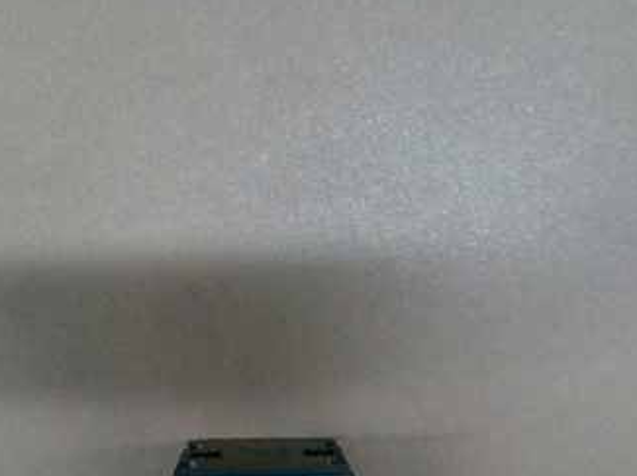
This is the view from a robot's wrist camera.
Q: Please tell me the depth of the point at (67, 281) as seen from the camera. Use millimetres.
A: Around 155 mm.
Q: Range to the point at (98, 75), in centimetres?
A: Around 15.5 cm.
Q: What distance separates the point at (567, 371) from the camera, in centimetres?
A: Around 15.7 cm.
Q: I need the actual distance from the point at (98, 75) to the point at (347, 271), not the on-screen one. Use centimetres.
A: Around 6.3 cm.
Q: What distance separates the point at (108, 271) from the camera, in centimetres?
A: Around 15.5 cm.
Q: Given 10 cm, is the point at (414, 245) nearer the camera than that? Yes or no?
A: No.
